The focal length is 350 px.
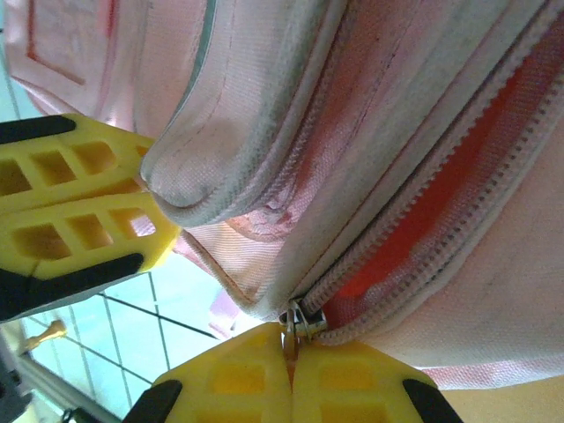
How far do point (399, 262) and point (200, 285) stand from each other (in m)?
0.248

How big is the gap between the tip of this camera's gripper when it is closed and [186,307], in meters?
0.253

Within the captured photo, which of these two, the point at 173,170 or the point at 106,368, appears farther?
the point at 106,368

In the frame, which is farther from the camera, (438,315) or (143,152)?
(143,152)

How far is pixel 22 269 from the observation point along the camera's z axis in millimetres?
85

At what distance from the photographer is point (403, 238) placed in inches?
3.06

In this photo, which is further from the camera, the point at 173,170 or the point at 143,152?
the point at 143,152

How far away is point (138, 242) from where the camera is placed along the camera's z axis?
103 millimetres

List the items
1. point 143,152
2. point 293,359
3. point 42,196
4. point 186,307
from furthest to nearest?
point 186,307 > point 143,152 > point 42,196 > point 293,359

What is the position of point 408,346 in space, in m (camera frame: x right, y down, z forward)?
(0.030, 0.032, 0.083)

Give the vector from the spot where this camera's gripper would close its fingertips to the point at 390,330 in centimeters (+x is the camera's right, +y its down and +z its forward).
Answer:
(2.4, -0.7, -1.0)

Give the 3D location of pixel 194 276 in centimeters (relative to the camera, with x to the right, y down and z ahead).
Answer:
(-7.6, 5.3, 30.3)

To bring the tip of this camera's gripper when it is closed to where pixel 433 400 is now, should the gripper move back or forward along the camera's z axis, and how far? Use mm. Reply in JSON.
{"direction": "back", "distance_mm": 37}

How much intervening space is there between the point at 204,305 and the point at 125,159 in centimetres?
22.3

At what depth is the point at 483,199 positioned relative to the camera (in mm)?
69

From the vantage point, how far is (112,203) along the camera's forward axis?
0.335 ft

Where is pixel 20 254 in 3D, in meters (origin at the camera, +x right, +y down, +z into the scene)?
(-0.065, 0.010, 0.086)

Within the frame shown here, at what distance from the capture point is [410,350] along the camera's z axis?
0.083 metres

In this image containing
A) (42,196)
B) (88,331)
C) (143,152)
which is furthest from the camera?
(88,331)

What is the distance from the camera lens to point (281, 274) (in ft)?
0.271

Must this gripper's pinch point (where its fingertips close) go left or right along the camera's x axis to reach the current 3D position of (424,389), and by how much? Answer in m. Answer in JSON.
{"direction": "right", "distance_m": 0.022}

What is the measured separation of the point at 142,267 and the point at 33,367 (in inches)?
28.95

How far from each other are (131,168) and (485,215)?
96mm

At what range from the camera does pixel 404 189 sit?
0.073 m

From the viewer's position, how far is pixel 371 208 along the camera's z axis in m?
0.075

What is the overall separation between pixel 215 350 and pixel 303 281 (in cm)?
2.5

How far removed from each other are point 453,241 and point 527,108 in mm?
28
